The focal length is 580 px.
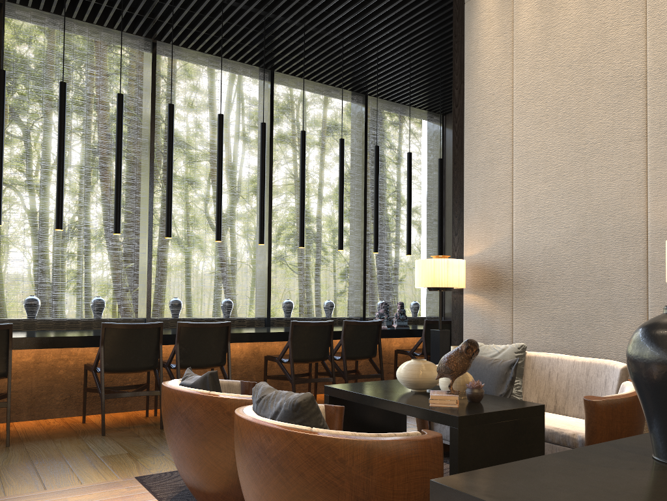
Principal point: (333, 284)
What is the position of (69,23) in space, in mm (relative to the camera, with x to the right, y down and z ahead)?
(-2794, -2756, 6100)

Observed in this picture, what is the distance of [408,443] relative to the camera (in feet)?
5.96

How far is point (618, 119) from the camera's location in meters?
3.50

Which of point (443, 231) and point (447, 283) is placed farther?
point (443, 231)

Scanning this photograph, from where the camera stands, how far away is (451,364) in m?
2.65

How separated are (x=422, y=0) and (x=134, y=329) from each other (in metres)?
4.11

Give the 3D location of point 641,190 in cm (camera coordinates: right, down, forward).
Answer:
(180, -55, 337)

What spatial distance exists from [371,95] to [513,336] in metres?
5.14

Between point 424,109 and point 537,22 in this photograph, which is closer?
point 537,22

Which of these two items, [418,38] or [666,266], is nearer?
[666,266]

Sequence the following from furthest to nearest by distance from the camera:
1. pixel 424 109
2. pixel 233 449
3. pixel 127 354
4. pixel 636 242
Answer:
pixel 424 109, pixel 127 354, pixel 636 242, pixel 233 449

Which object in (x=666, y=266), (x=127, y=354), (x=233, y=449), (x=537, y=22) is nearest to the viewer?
(x=233, y=449)

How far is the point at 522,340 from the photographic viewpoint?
159 inches

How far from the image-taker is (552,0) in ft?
12.8

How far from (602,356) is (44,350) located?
4.23 meters

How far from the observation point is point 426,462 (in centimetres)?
186

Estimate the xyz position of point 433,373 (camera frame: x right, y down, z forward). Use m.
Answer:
(0.52, 0.46, 3.02)

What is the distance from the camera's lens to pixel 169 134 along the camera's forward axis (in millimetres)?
5412

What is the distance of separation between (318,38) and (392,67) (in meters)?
1.26

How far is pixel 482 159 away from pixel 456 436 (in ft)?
8.53

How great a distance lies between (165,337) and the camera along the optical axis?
4.99 m

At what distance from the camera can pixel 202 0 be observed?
18.9 ft

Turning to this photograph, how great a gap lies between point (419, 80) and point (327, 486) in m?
6.87
